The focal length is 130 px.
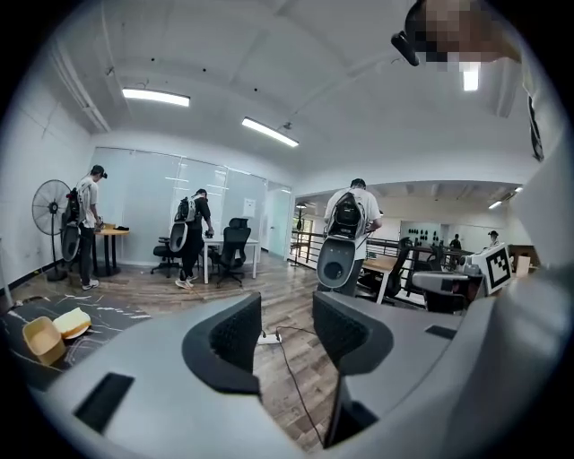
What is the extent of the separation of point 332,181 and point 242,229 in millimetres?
2417

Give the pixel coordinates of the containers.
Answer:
[42,339]

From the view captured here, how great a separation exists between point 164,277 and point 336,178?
4083 mm

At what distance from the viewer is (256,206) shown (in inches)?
135.23

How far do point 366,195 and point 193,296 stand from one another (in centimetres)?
247.7

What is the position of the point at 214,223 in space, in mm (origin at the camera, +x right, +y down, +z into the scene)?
(-1614, -119, 2824)

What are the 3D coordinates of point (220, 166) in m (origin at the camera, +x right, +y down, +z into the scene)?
(-1.540, -1.455, 2.783)

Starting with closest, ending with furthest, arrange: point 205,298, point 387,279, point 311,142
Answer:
1. point 387,279
2. point 205,298
3. point 311,142

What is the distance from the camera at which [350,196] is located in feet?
3.936

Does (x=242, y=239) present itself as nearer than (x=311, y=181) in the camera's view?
Yes

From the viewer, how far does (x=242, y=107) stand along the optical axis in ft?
7.092

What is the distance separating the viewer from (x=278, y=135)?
221.2 centimetres

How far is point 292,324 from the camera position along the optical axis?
133.7 cm

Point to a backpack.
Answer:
(348, 235)

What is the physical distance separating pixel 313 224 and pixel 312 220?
0.420 feet

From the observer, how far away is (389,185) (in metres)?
2.226

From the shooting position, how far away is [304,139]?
10.126ft

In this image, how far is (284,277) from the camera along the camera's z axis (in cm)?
276.4

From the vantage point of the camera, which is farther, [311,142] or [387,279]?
[311,142]
